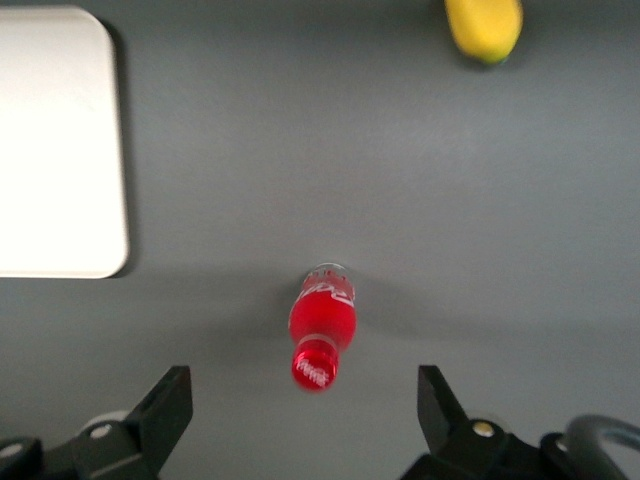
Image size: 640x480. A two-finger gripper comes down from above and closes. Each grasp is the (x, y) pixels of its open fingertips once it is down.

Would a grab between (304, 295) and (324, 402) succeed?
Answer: Yes

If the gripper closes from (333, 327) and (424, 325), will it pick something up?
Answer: No

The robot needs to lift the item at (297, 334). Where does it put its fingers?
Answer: [[274, 382], [360, 313]]

